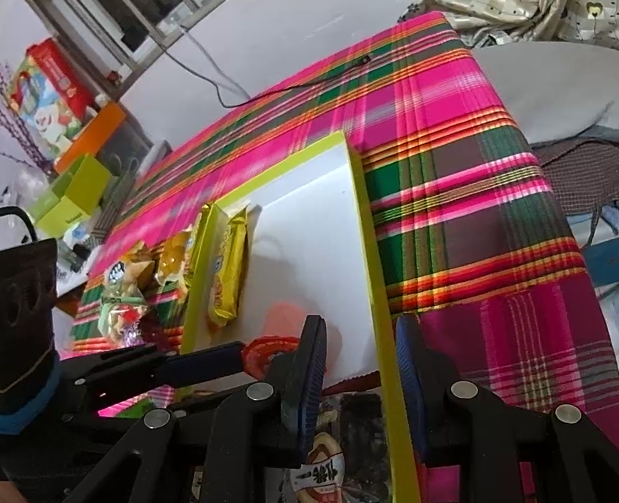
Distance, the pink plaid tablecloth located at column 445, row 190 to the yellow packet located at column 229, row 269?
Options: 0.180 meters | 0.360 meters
0.180 meters
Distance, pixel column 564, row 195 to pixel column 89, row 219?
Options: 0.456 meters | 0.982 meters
0.982 meters
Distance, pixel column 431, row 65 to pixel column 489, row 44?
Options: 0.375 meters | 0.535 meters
0.375 meters
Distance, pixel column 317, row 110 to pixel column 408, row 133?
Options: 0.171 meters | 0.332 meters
0.171 meters
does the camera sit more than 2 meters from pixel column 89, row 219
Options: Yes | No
No
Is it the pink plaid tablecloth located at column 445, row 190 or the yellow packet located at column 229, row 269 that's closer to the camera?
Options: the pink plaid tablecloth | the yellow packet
the pink plaid tablecloth
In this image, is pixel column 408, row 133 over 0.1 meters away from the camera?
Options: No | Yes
Yes
